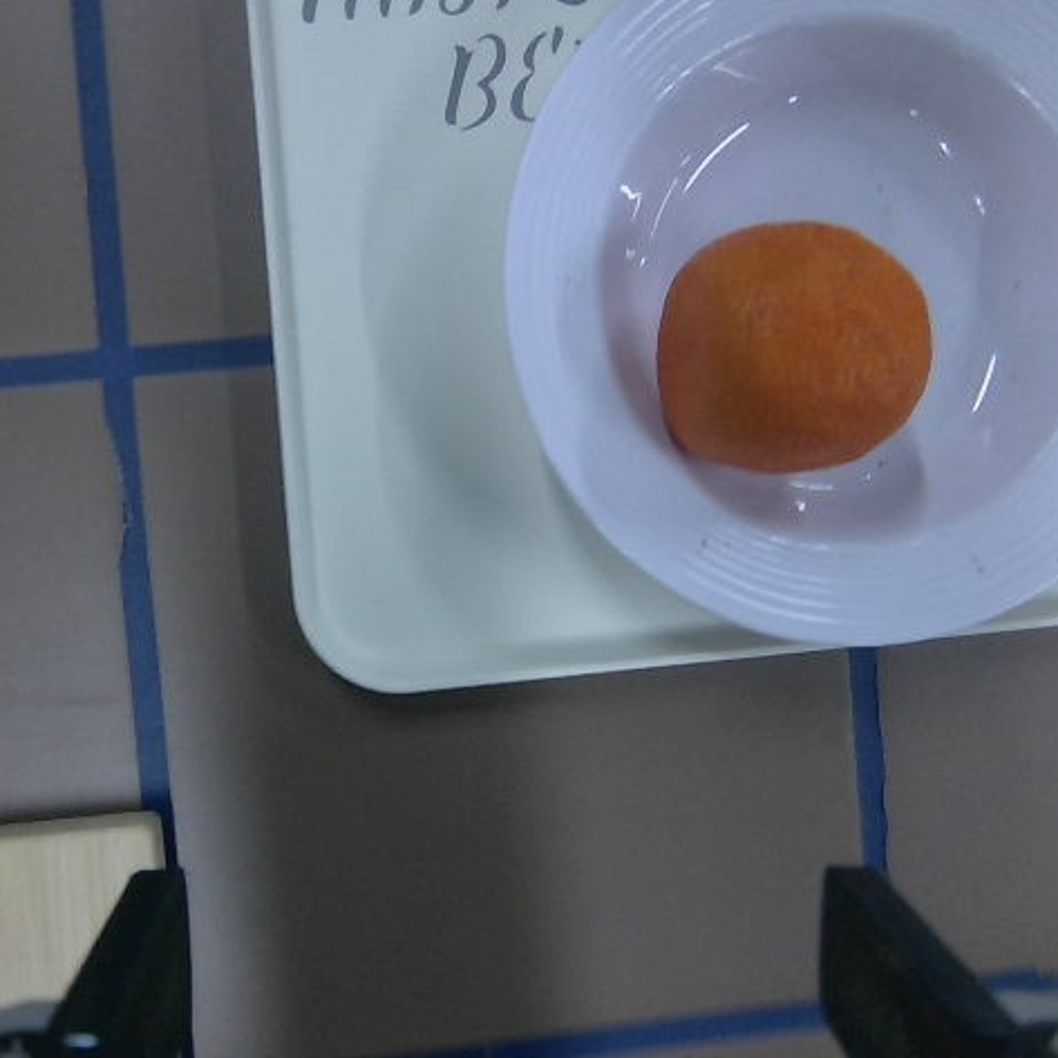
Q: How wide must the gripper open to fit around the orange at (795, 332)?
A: 69 mm.
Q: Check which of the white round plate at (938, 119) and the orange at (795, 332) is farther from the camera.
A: The white round plate.
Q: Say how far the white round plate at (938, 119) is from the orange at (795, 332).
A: 117 mm.
